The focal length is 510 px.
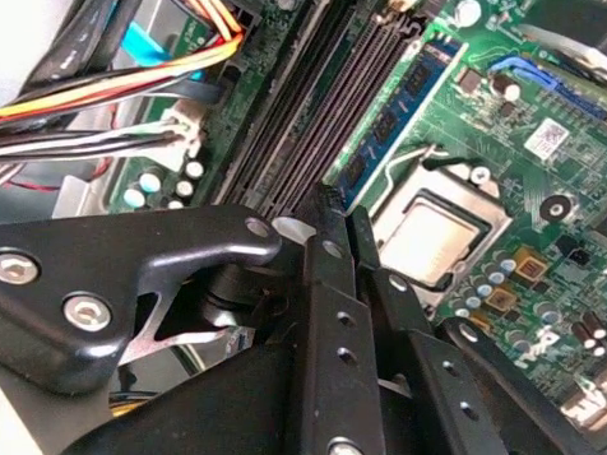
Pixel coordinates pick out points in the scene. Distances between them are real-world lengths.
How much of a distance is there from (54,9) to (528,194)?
0.622 feet

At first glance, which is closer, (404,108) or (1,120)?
(1,120)

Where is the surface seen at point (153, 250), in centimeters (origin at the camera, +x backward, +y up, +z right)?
(-9.3, -0.4, -2.8)

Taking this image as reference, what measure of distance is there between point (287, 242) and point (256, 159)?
0.064m

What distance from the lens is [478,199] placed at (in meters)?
0.196

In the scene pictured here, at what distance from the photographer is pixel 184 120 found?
16.3 cm

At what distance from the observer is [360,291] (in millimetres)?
128

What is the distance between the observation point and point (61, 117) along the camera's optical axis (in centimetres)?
13.9

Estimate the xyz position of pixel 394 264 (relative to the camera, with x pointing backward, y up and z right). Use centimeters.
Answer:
(-20.9, -1.5, 3.8)

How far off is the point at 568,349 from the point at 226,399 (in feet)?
0.713

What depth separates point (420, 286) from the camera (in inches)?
8.46

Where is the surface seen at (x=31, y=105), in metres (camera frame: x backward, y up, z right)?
(-0.131, 0.032, -0.071)

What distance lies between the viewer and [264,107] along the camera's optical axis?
6.74 inches

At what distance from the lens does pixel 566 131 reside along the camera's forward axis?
0.612 ft

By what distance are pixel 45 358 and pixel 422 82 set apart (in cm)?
12.8

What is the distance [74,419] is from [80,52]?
0.306 feet

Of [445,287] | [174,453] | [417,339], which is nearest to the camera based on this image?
[174,453]

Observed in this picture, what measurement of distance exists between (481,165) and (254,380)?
0.144 metres

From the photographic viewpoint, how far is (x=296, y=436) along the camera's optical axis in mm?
67

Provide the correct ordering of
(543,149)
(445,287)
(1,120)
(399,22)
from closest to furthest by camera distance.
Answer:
(1,120) < (399,22) < (543,149) < (445,287)

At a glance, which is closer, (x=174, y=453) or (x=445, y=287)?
(x=174, y=453)

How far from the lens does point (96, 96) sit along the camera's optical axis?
0.432 feet

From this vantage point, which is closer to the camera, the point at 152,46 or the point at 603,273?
the point at 152,46
